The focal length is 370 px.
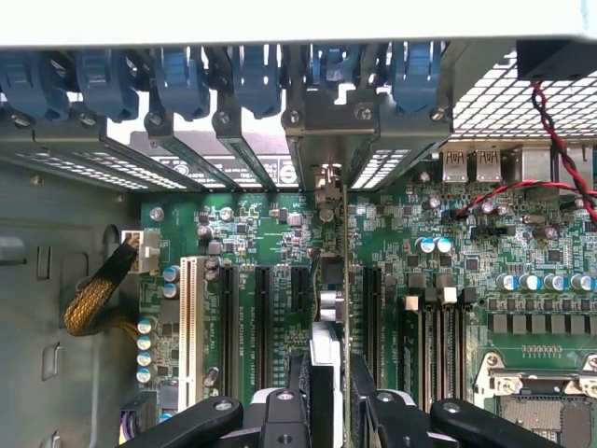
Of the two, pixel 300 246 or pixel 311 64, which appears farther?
pixel 300 246

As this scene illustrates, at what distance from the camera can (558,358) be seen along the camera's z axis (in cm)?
20.4

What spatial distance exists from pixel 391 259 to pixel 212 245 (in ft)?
0.342

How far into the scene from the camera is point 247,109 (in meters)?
0.099

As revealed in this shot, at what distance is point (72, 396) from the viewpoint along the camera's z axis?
0.168m

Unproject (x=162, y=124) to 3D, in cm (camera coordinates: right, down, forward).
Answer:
(-4.0, -3.1, 10.9)

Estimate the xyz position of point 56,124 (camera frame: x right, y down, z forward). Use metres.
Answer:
(-0.072, -0.031, 0.108)

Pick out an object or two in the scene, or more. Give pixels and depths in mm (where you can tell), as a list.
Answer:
- motherboard [522,271]: 207 mm
- gpu [343,280]

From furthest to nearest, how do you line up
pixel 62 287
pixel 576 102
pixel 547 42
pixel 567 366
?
1. pixel 567 366
2. pixel 62 287
3. pixel 576 102
4. pixel 547 42

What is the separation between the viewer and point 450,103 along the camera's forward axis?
10.6 centimetres

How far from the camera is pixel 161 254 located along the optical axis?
0.217m

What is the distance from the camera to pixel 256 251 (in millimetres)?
215

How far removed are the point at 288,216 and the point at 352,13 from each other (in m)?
0.155

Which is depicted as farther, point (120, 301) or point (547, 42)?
point (120, 301)

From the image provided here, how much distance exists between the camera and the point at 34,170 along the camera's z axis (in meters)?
0.145

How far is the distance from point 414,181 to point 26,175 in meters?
0.187

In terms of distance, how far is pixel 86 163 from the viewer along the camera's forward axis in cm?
13.9

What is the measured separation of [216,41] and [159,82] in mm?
36
